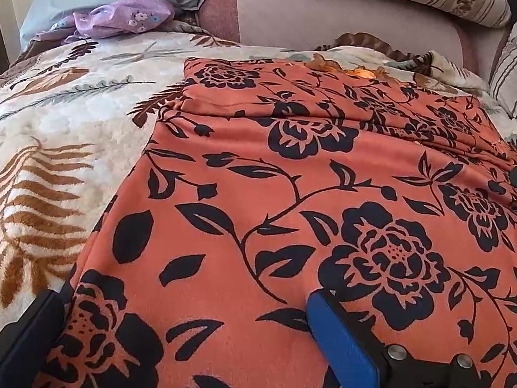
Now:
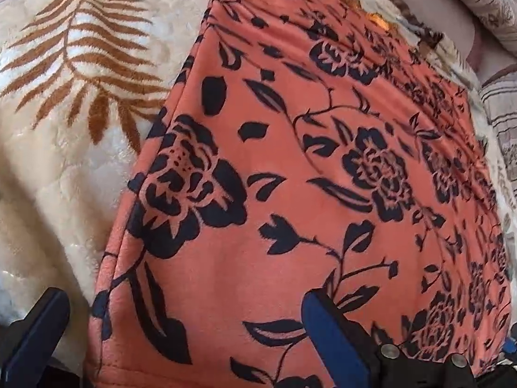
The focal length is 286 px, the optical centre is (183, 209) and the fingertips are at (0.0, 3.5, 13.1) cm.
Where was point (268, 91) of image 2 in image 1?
[207, 211]
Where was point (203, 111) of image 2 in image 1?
[115, 260]
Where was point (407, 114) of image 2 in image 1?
[413, 162]
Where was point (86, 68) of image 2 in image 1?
[11, 229]
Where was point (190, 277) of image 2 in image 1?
out of view
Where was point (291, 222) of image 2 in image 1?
[227, 381]
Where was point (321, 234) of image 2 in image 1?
out of view
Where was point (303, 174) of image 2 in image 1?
[252, 310]
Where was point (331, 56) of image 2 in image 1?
[294, 135]
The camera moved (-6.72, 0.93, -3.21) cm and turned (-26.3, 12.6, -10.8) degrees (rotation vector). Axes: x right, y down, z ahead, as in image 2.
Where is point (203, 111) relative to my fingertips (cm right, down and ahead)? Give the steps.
Same point in image 1: (115, 260)
Lens distortion: small
Without the rotation = (115, 260) rotated by (26.3, -12.6, 10.8) degrees = (43, 102)
Parallax in x = 43 - 203 = -160 px
Pixels from centre = 43 - 183 = -140 px
Depth = (focal length × move right - pixels from centre × move ahead) / parallax = (286 × (-6.72) - (-140) × (-3.21)) / (-160) = (-1921.92 - 449.4) / (-160) = -2371.32 / (-160) = 14.8 cm
Right of the camera ≈ 1.1 cm
Down from the camera ≈ -5.3 cm
From the fingertips = (right, down, depth) - fingertips = (1.1, -5.3, 14.8) - (0.0, 3.5, 13.1) = (1.1, -8.8, 1.7) cm
Between the fingers? no
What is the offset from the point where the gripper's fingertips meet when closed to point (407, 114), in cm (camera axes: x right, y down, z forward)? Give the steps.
Same point in image 1: (413, 162)
Lens distortion: too large to triangulate
Estimated depth ≈ 19.1 cm
Right of the camera ≈ 20.5 cm
Down from the camera ≈ -8.7 cm
From the fingertips = (right, down, depth) - fingertips = (20.5, -8.7, 19.1) - (0.0, 3.5, 13.1) = (20.5, -12.2, 6.0) cm
Between the fingers? no
